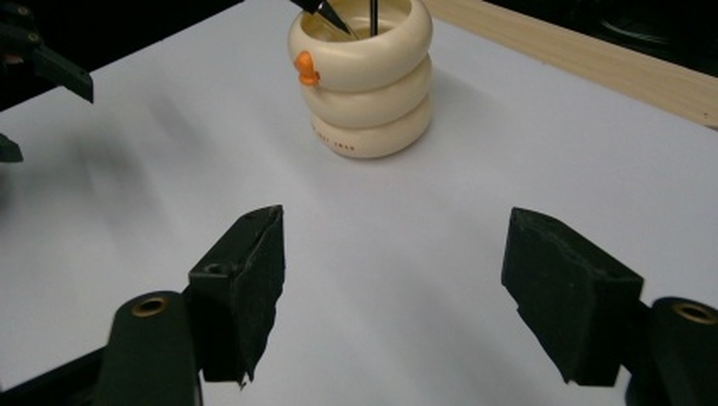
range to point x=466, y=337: 20.5 cm
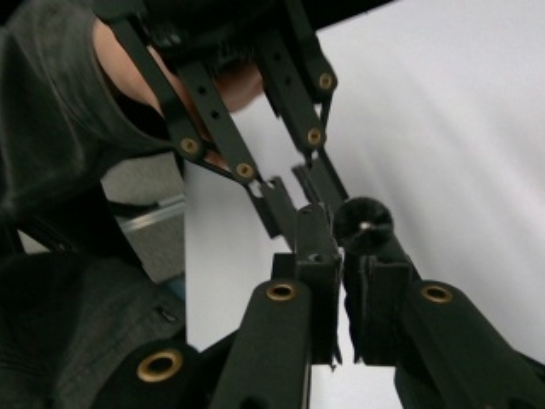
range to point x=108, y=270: 38.9 cm
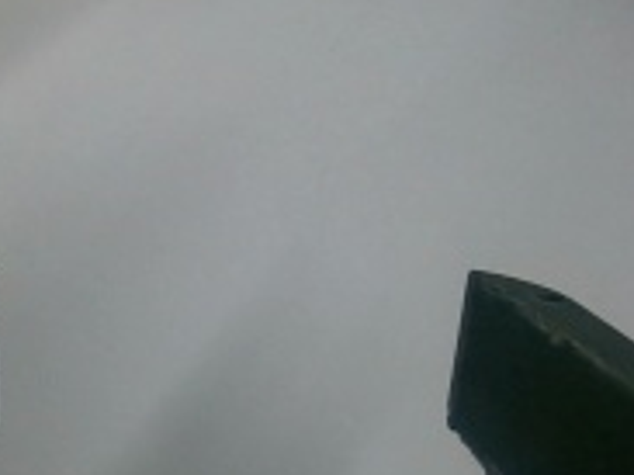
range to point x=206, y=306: 19.6 cm
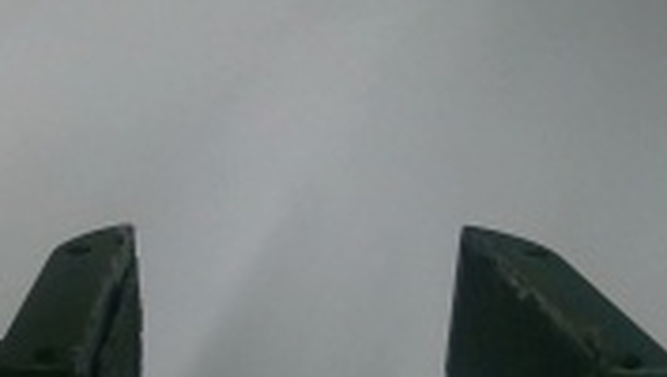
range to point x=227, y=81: 22.5 cm
